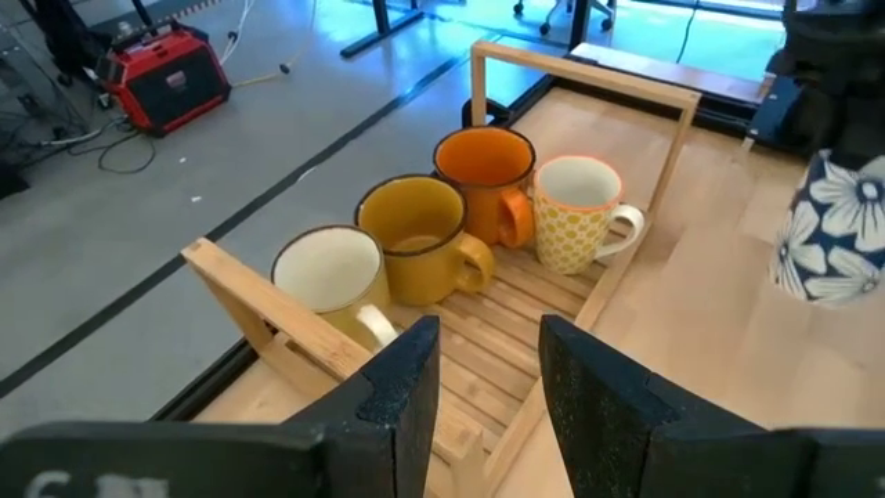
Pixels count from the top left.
1. Down or up: in the picture, where is the orange mug at pixel 483,173 compared with the white mug at pixel 332,270?
Up
2. Which way — right or left — should the gripper move to back off from the white mug at pixel 332,270?
Right
3. Looking at the picture, would you say the orange mug at pixel 483,173 is left or right of the white mug at pixel 332,270?
Right
